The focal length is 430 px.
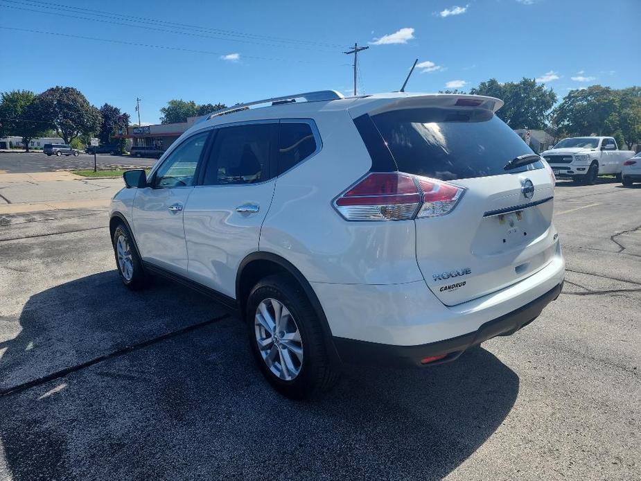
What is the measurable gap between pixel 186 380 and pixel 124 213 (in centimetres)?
251

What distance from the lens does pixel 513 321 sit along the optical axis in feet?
8.13

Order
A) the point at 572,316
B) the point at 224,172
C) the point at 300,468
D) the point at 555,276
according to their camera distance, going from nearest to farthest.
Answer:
the point at 300,468 → the point at 555,276 → the point at 224,172 → the point at 572,316

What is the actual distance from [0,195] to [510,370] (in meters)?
17.3

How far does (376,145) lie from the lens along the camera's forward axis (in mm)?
2322

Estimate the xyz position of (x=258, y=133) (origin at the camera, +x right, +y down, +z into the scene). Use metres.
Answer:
(-0.45, -0.78, 3.13)

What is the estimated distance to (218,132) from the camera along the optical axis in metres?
3.57

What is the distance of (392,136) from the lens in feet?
7.77

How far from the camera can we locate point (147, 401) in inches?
111

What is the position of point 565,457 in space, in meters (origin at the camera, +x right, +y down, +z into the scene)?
(1.28, 1.13, 2.25)

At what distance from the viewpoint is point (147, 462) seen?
2.26m

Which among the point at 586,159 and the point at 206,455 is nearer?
the point at 206,455

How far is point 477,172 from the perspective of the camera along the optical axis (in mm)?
2441

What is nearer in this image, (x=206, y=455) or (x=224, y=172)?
(x=206, y=455)

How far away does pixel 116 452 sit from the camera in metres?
2.34

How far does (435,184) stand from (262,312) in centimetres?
142

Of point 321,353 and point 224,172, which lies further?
point 224,172

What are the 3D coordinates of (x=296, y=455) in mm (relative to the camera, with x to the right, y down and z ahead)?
(-130, 1152, 2301)

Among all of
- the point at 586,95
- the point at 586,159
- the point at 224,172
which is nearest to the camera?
the point at 224,172

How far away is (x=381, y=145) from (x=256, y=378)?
1865mm

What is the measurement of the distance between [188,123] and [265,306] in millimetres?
64665

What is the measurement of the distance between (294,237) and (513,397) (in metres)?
1.77

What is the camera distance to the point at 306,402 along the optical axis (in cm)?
277
